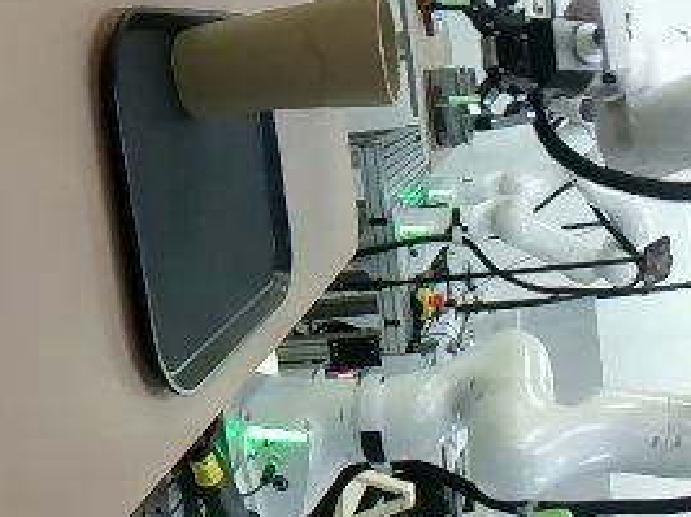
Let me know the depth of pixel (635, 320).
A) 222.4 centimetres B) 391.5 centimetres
B
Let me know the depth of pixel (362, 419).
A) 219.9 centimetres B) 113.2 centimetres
B
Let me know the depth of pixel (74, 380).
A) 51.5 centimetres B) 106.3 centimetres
A
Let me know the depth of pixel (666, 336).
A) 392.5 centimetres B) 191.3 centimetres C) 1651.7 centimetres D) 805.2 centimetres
A
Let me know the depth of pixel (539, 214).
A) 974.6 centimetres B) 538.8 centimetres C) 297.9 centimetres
C
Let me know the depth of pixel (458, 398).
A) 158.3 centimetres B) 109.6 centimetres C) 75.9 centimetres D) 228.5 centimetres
B
